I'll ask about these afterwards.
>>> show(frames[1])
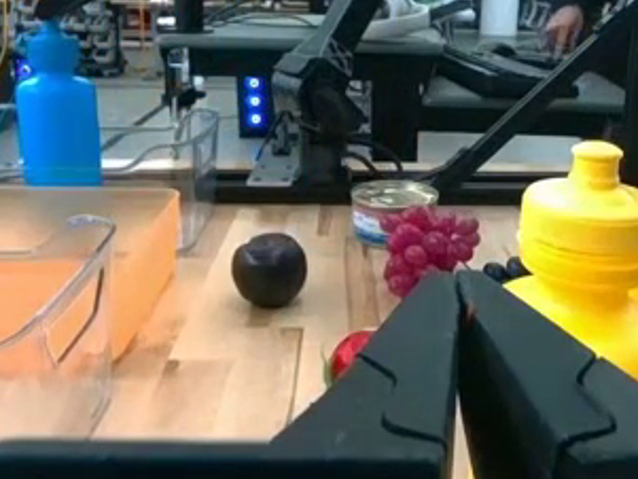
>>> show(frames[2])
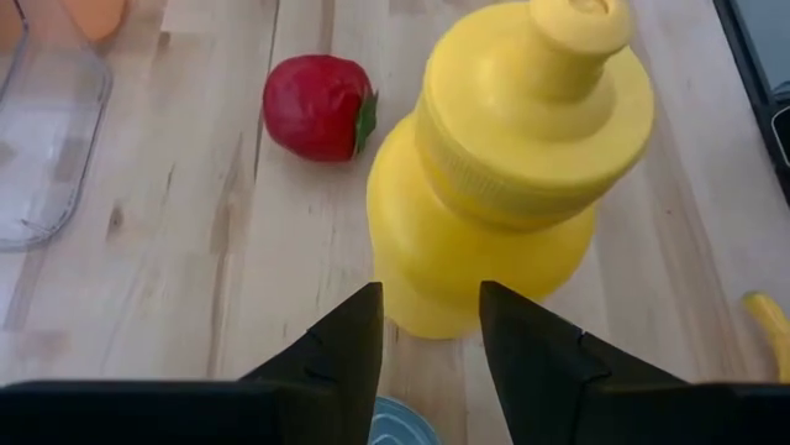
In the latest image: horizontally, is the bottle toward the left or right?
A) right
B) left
A
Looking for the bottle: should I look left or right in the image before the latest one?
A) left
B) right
A
